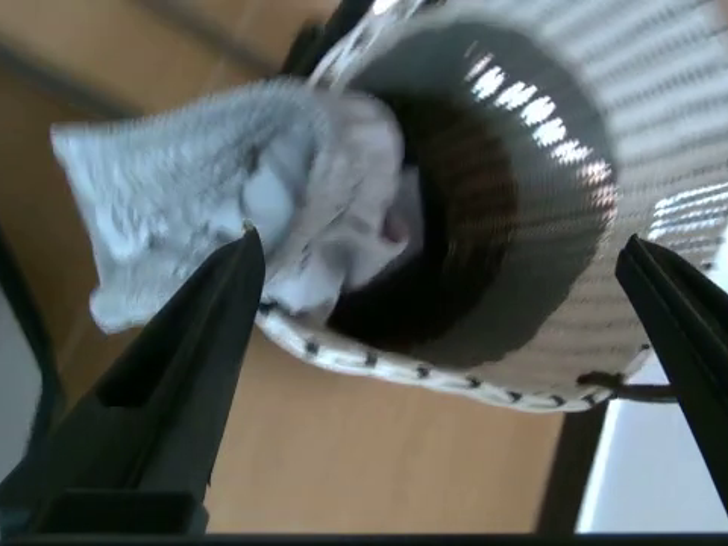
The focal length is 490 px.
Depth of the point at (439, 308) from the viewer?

approximately 73.0 centimetres

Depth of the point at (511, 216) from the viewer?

approximately 70.7 centimetres

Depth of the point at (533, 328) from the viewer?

approximately 50.6 centimetres

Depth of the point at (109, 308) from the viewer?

approximately 23.6 centimetres

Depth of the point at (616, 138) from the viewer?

approximately 56.7 centimetres

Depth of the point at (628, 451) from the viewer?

approximately 77.8 centimetres

